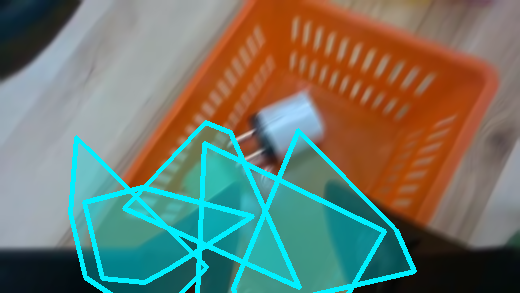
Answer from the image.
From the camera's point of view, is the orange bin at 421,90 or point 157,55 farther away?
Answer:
Point 157,55.
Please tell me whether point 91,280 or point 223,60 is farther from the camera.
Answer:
Point 223,60.
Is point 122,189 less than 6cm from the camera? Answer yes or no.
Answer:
No.
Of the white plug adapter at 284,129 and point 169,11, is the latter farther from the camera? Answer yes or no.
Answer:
Yes.
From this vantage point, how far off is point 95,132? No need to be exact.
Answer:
~19cm.
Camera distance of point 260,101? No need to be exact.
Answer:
~17cm.
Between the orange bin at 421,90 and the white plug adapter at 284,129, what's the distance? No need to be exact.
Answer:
~7cm.
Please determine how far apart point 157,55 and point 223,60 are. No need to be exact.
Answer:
~10cm.
